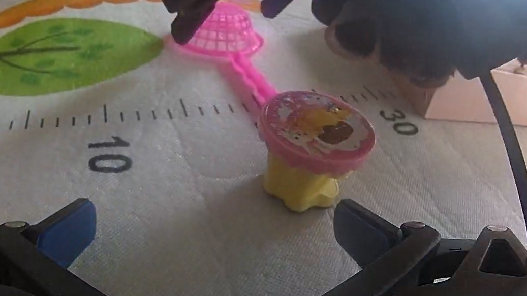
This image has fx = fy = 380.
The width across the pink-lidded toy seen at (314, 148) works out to 0.047 meters.
